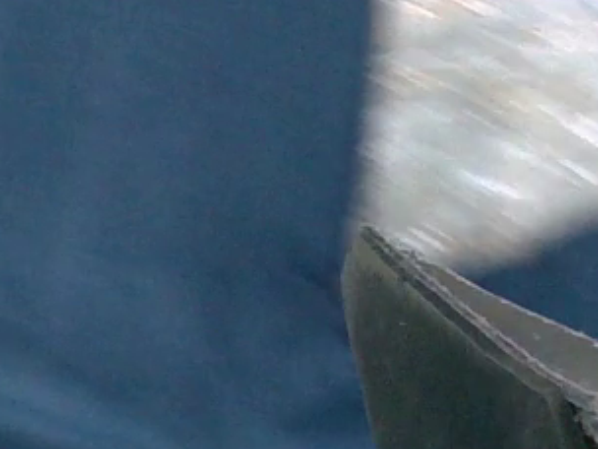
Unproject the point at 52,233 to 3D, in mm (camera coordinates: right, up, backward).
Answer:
(-67, -3, -226)

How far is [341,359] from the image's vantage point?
227 millimetres

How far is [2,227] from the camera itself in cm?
22.6

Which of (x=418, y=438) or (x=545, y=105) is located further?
(x=545, y=105)

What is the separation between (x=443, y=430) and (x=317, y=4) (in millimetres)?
142

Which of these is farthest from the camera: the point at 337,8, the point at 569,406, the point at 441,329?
the point at 337,8

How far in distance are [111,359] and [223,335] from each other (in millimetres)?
31

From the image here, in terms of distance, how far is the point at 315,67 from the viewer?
0.225 meters

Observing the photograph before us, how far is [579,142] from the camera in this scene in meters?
0.226

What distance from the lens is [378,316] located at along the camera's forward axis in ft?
0.436

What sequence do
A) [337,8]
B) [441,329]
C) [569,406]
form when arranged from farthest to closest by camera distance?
[337,8]
[441,329]
[569,406]

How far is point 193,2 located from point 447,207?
0.085m

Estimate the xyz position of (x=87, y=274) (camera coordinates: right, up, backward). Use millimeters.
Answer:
(-57, -14, -227)

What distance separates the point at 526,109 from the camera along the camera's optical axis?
0.226m

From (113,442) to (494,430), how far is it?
154mm

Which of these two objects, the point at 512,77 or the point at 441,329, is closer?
the point at 441,329

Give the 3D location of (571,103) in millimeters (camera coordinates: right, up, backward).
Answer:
(66, 31, -226)

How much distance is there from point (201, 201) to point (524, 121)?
8.4 cm

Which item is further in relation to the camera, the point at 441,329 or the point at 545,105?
the point at 545,105

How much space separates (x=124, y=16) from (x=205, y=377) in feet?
0.325

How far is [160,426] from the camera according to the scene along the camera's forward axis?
227 millimetres

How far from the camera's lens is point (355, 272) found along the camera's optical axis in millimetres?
145

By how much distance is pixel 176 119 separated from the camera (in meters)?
0.225
